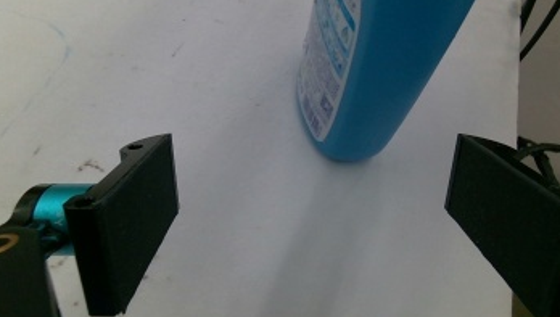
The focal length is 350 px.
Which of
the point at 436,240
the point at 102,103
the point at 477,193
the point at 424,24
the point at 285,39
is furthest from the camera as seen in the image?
the point at 285,39

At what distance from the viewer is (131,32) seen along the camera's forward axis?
9.65 inches

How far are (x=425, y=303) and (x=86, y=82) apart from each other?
23.9 cm

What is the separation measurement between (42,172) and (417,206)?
0.21 metres

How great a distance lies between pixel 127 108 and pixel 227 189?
0.276 feet

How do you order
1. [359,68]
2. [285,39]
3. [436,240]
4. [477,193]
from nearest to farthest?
[477,193], [359,68], [436,240], [285,39]

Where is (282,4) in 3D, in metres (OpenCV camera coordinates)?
(0.002, -0.120, 0.267)

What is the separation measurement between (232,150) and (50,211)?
0.14 metres

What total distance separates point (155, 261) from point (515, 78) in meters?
0.27

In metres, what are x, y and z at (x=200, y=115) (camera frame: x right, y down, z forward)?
(-0.050, -0.027, 0.219)

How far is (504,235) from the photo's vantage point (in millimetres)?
80

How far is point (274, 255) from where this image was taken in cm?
18.4

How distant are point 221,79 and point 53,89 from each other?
0.348 feet

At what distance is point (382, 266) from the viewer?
18.5 centimetres

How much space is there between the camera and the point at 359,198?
201mm

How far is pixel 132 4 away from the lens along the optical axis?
25.7 cm

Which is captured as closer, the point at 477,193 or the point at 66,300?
the point at 477,193

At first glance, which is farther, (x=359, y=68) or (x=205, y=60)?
(x=205, y=60)

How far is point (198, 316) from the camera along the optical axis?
169 mm

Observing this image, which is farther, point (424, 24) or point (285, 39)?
point (285, 39)

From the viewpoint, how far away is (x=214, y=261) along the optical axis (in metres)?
0.18

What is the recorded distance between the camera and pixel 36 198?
7.2 centimetres

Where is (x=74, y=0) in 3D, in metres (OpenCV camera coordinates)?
(-0.154, -0.118, 0.256)
